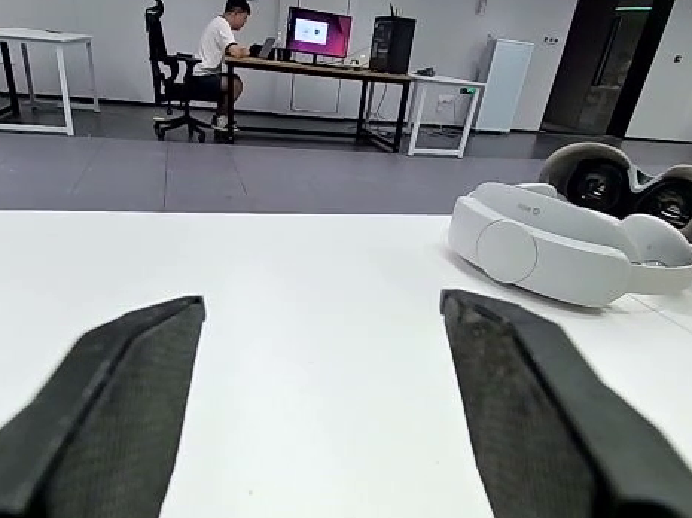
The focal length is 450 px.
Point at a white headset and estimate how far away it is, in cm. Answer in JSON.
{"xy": [573, 255], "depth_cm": 32.5}
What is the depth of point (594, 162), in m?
0.447
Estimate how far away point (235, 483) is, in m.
0.177
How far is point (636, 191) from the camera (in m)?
0.432
